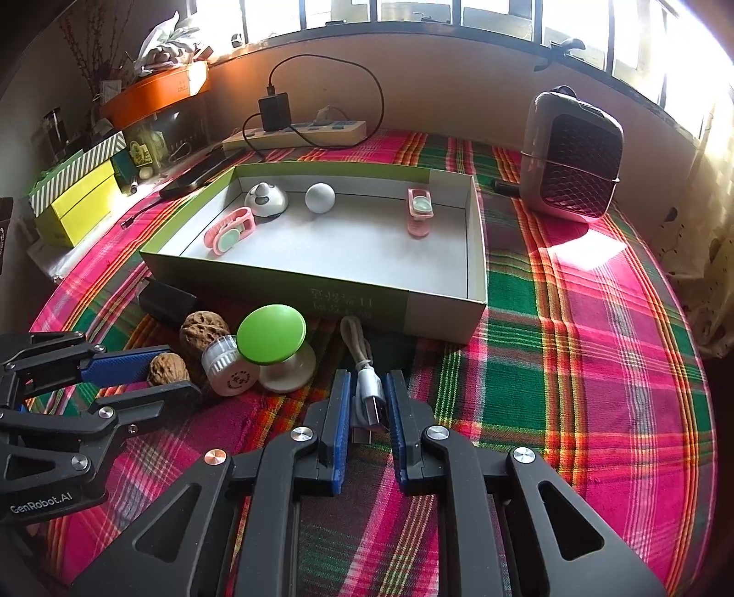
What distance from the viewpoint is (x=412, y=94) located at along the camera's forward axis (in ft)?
1.252

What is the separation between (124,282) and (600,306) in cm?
41.8

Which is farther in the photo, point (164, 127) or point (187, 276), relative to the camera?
point (164, 127)

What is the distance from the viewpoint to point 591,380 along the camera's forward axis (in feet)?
0.413

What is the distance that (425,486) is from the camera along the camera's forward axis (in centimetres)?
6.6

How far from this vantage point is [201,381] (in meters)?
0.137

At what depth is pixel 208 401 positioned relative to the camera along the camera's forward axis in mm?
130

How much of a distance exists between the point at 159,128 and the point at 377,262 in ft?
1.829

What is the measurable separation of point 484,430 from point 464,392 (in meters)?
0.022

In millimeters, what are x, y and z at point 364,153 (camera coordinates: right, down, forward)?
(-2, -213, 347)

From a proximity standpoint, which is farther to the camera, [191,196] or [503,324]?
[191,196]

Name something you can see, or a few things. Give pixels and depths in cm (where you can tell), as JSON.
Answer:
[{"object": "small grey heater", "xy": [574, 160], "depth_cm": 18.4}, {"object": "power strip", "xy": [336, 136], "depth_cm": 36.4}, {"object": "white cable", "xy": [356, 337]}]

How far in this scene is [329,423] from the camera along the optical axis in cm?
8.4

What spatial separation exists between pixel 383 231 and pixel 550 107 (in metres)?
0.201

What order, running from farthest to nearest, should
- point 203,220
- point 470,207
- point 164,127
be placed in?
point 164,127
point 203,220
point 470,207

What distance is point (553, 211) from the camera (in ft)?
0.753

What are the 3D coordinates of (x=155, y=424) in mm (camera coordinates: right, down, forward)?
(-87, 48, 86)

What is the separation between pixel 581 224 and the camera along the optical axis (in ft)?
0.786
